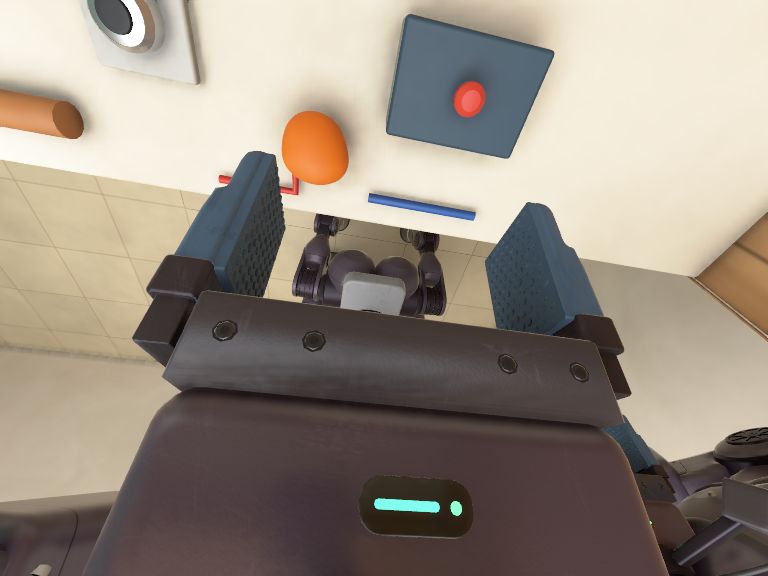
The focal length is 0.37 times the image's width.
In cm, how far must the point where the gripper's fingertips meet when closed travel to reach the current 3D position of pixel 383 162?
26.1

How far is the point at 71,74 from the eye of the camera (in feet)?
1.000

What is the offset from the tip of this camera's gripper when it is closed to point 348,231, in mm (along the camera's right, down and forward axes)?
(-174, -238, 1309)

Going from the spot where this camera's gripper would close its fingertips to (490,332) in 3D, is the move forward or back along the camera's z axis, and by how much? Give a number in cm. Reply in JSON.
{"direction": "back", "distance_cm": 5.5}

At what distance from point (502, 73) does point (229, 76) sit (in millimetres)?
264

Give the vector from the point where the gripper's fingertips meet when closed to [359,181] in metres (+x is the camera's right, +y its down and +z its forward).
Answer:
(-0.036, -0.101, 0.247)

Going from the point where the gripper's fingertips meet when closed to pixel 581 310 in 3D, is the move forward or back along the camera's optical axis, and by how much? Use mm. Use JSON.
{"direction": "back", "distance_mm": 38}

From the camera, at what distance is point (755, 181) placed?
1.226ft

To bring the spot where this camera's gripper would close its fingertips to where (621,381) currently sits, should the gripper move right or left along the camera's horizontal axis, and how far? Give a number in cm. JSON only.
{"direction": "right", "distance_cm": 5.7}

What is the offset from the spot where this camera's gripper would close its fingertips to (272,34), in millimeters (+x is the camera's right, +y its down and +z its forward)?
(-110, -208, 157)

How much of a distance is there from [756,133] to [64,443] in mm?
2718

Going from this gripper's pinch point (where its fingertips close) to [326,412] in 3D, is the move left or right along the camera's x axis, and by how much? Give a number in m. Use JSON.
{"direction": "left", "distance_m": 0.016}

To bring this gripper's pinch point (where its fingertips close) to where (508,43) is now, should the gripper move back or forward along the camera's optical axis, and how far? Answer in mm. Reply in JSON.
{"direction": "forward", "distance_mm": 122}

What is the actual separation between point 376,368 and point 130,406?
246.5cm

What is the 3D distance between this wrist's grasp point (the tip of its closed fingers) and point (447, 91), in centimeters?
21.1

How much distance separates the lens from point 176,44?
28.0 centimetres

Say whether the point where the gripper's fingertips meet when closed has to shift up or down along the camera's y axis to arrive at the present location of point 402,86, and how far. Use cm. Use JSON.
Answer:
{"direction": "up", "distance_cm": 14.9}

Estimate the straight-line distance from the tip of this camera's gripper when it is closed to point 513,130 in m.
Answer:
0.236

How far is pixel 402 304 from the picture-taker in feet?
3.192

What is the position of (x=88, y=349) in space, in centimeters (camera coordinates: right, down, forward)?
(-195.9, 40.8, 200.9)
